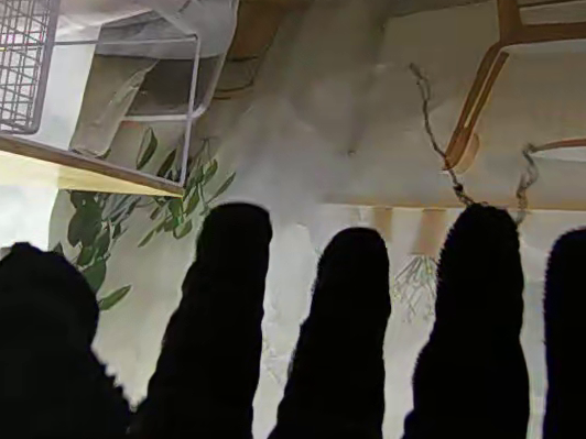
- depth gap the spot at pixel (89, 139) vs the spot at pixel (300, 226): 31.7 centimeters
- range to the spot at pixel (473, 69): 63.5 centimeters
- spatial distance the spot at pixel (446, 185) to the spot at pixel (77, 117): 70.6 centimeters
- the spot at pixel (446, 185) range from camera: 60.5 centimeters
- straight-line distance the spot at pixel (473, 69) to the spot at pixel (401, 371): 32.2 centimeters
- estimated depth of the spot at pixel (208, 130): 85.4 centimeters
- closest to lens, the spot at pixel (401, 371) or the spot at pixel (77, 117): The spot at pixel (401, 371)
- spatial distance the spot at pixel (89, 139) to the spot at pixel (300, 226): 49.4 centimeters
